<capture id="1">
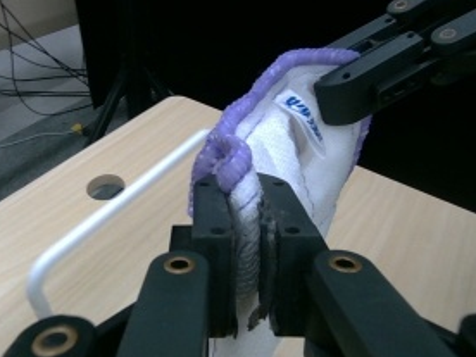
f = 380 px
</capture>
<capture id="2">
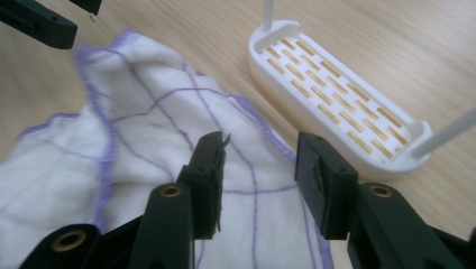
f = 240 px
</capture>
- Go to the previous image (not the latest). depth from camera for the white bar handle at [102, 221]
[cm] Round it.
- 42 cm.
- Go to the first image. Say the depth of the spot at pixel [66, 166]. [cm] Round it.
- 50 cm.
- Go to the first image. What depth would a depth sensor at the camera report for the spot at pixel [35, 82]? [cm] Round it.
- 183 cm.
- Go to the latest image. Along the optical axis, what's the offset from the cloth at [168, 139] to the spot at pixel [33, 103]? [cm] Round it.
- 4 cm.
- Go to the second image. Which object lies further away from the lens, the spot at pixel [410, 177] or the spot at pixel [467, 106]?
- The spot at pixel [467, 106].
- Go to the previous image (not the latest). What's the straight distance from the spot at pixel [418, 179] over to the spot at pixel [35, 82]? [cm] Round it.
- 178 cm.
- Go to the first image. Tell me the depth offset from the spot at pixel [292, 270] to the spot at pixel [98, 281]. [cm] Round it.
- 30 cm.
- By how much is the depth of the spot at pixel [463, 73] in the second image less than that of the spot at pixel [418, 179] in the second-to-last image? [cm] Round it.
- 82 cm.
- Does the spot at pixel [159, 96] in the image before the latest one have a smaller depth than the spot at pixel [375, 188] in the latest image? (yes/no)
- No.
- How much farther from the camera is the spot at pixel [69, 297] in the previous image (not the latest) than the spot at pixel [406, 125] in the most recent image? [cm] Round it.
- 17 cm.
